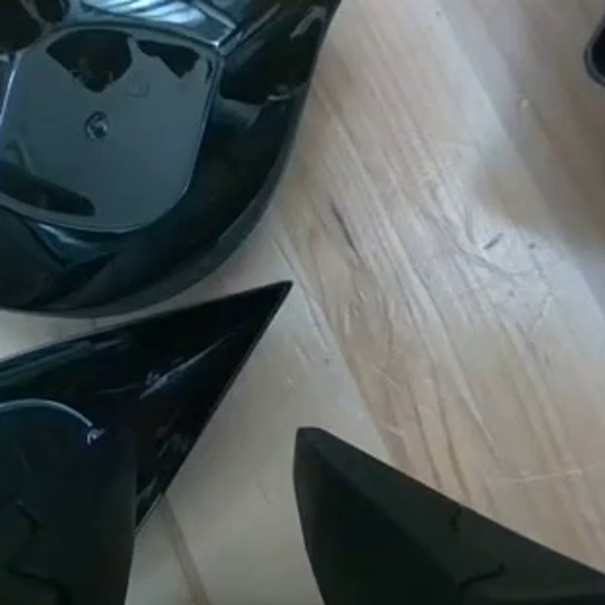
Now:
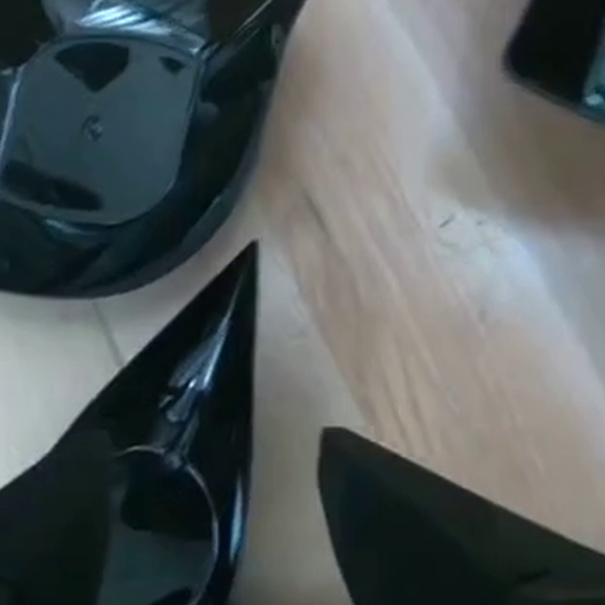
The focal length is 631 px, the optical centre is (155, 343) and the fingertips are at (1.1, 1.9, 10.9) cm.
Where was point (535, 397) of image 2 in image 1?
[590, 443]
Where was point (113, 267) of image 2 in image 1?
[117, 283]
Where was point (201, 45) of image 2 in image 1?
[225, 35]
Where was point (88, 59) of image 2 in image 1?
[99, 46]
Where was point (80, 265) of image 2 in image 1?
[79, 279]
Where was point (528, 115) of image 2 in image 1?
[586, 125]
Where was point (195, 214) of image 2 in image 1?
[216, 226]
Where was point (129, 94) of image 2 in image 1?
[140, 88]
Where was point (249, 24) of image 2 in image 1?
[275, 16]
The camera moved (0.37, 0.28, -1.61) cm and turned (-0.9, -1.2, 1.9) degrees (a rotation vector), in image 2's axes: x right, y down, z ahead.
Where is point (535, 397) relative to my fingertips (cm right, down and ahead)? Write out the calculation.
In image 1: (590, 443)
Lens distortion: small
Without the rotation = (590, 443) rotated by (0.9, 1.2, -1.9) degrees = (612, 419)
Parallax in x = 612 - 535 = 77 px
Pixels from centre = 612 - 155 = 457 px
Depth = (focal length * move right - pixels from centre * move ahead) / parallax = (631 * 0.37 - 457 * (-1.61)) / 77 = (233.47 - (-735.77)) / 77 = 969.24 / 77 = 12.6 cm
Right of the camera = (x - centre x) * depth / focal length = (535 - 155) * 12.6 / 631 = 7.6 cm
Down from the camera = (y - centre y) * depth / focal length = (397 - 343) * 12.6 / 631 = 1.1 cm
From the fingertips = (right, down, depth) - fingertips = (7.6, 1.1, 12.6) - (1.1, 1.9, 10.9) = (6.5, -0.8, 1.7) cm
Between the fingers? no
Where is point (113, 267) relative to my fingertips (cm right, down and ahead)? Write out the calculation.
In image 1: (117, 283)
Lens distortion: small
Without the rotation = (117, 283) rotated by (0.9, 1.2, -1.9) degrees = (128, 274)
Parallax in x = 128 - 113 = 15 px
Pixels from centre = 128 - 155 = -27 px
Depth = (focal length * move right - pixels from centre * move ahead) / parallax = (631 * 0.37 - (-27) * (-1.61)) / 15 = (233.47 - 43.47) / 15 = 190 / 15 = 12.7 cm
Right of the camera = (x - centre x) * depth / focal length = (113 - 155) * 12.7 / 631 = -0.8 cm
Down from the camera = (y - centre y) * depth / focal length = (267 - 343) * 12.7 / 631 = -1.5 cm
From the fingertips = (right, down, depth) - fingertips = (-0.8, -1.5, 12.7) - (1.1, 1.9, 10.9) = (-1.9, -3.4, 1.8) cm
Between the fingers? no
